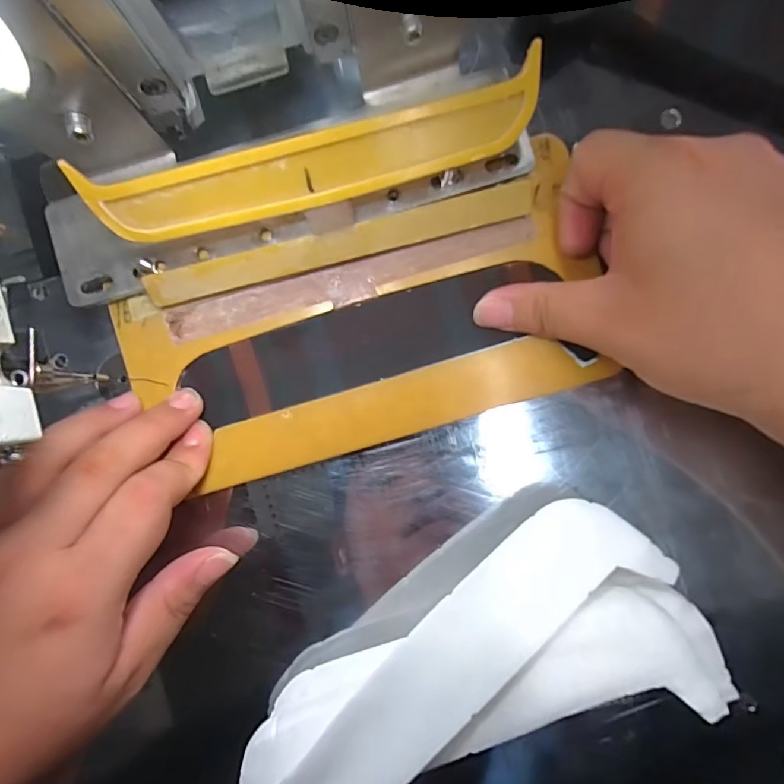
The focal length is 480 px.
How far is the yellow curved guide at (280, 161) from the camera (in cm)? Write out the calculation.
Endpoints: (92, 210), (539, 94)
Actual size ≈ 18.9 cm
Size in pixels = √((539 - 92)² + (210 - 94)²) = 462 px
Depth = focal length × actual size / size in pixels = 480 × 18.9 / 462 = 19.6 cm
